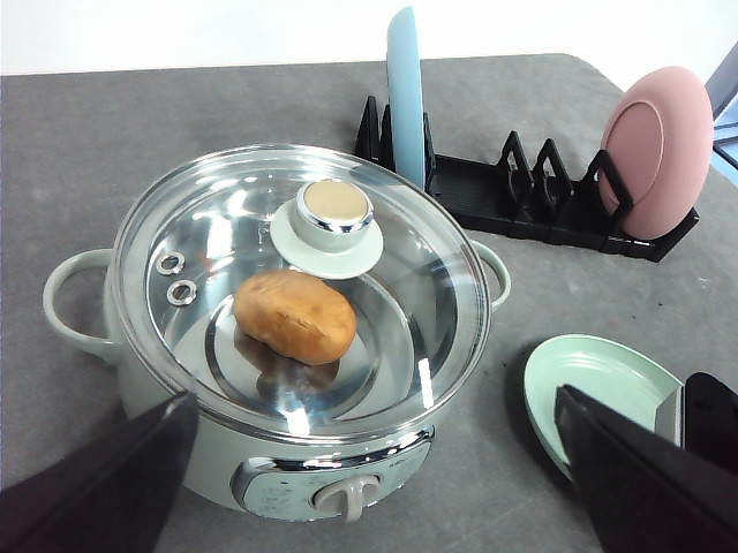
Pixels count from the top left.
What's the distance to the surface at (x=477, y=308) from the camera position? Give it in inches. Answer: Around 14.6 inches.
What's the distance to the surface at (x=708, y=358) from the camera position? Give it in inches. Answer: Around 23.3 inches.
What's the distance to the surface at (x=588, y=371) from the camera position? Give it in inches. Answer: Around 20.6 inches.
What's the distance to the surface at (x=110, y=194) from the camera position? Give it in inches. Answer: Around 20.7 inches.
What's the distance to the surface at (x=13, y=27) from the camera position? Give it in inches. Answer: Around 22.5 inches.
